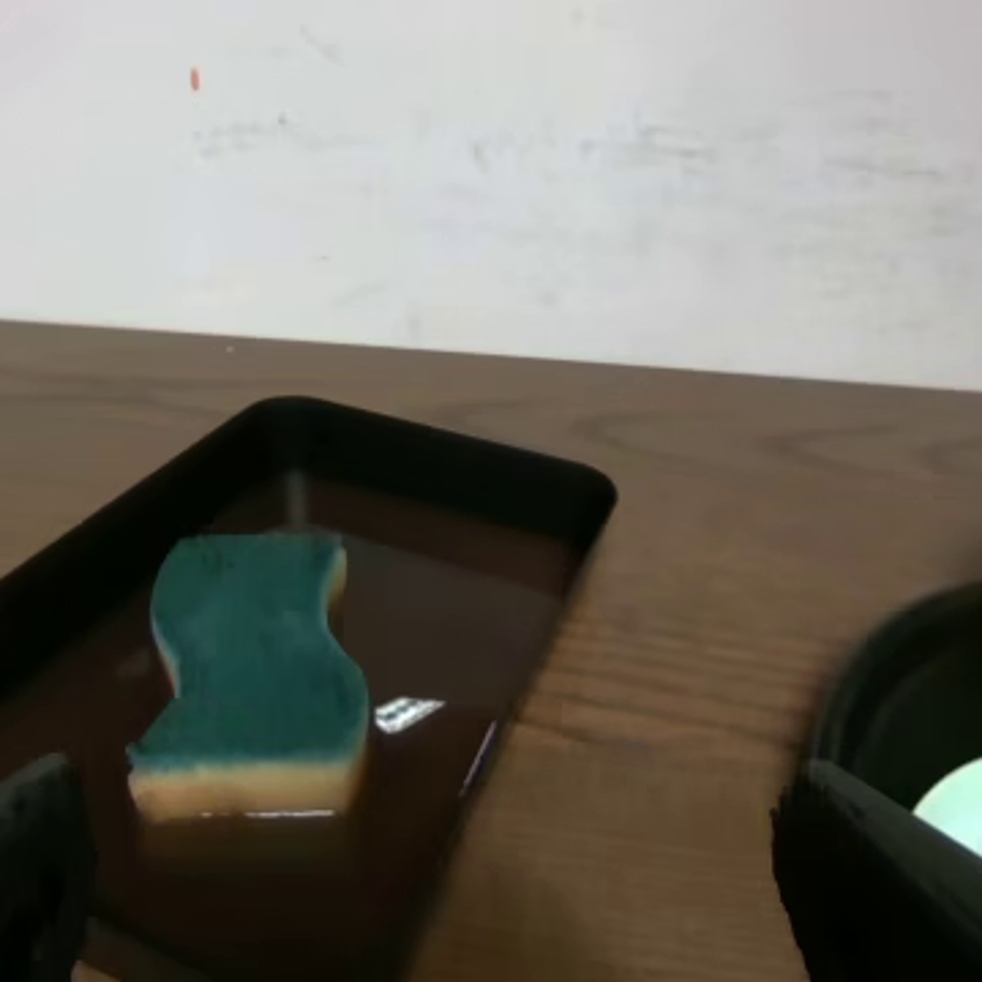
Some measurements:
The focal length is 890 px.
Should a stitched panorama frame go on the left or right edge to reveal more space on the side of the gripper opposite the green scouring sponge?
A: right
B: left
A
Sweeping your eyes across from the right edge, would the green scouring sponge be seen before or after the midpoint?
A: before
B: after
B
